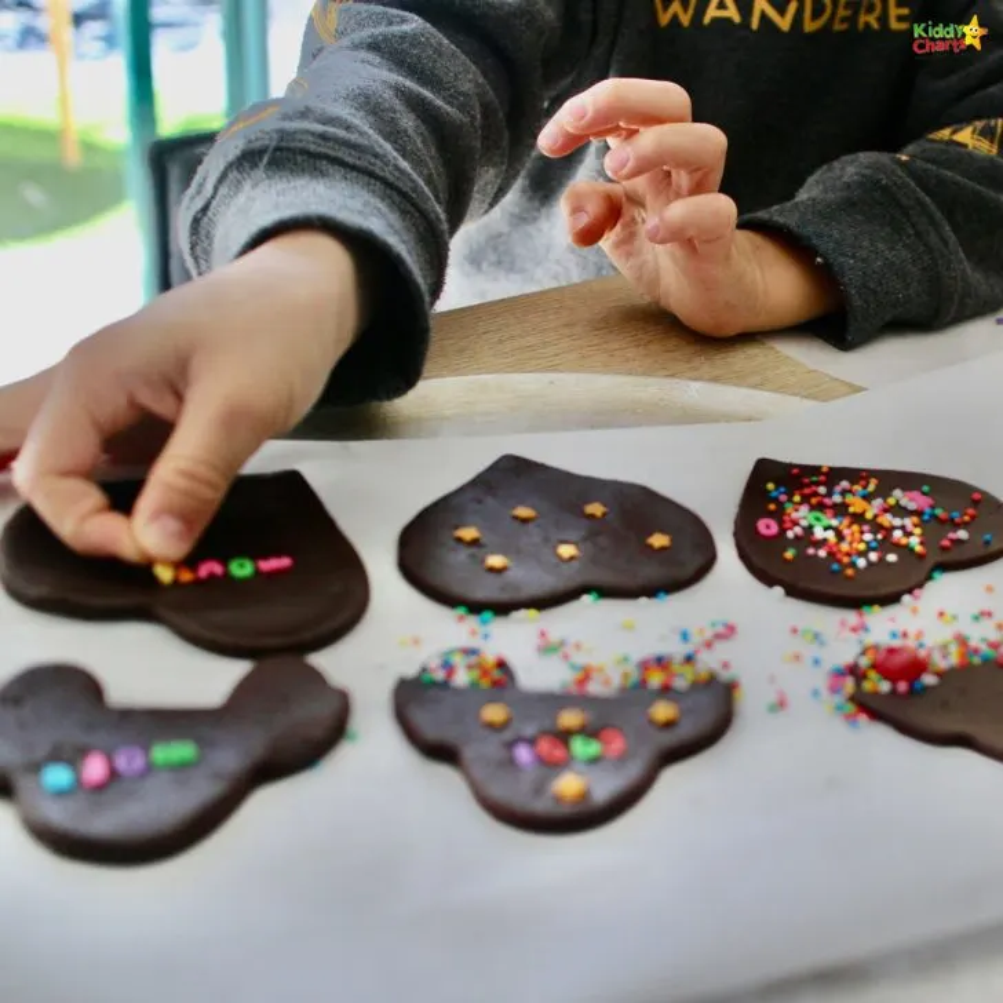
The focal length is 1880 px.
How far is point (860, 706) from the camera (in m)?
0.406
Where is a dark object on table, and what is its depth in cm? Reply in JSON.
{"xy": [550, 542], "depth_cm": 45.1}
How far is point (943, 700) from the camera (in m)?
0.410
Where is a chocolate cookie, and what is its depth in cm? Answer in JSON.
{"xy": [557, 736], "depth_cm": 39.0}
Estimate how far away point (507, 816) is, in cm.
37.3
